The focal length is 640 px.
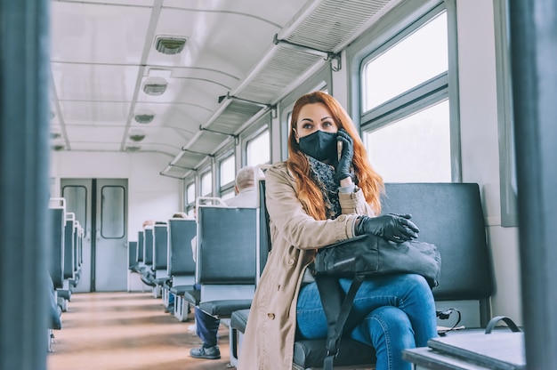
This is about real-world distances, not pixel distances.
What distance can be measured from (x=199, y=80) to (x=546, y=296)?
24.1 ft

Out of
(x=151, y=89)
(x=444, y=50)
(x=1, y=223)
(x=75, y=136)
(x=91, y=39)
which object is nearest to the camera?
(x=1, y=223)

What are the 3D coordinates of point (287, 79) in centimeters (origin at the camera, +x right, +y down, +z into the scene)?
(9, -96, 589)

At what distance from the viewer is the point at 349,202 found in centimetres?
227

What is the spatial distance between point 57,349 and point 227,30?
123 inches

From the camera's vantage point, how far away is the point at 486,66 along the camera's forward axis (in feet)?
10.3

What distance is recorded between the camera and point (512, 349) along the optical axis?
119cm

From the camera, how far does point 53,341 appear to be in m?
5.31

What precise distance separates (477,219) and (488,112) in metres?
0.52

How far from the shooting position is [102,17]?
573 centimetres

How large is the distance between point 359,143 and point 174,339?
3450 millimetres

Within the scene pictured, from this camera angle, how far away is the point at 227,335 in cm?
561

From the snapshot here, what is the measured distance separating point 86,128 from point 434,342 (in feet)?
32.7

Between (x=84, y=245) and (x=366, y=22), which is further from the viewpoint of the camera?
(x=84, y=245)

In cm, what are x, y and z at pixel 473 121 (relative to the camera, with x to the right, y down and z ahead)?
(97, -32, 320)

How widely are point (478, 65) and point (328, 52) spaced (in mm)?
2024

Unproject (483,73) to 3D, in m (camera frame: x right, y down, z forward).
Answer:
(1.00, -0.55, 3.15)

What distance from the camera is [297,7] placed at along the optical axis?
5129 mm

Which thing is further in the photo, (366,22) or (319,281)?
(366,22)

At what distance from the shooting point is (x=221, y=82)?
24.1 feet

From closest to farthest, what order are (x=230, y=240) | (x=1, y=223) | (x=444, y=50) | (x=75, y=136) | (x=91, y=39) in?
(x=1, y=223) < (x=444, y=50) < (x=230, y=240) < (x=91, y=39) < (x=75, y=136)

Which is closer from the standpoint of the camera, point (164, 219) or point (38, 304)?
point (38, 304)

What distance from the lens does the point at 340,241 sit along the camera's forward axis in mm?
2012
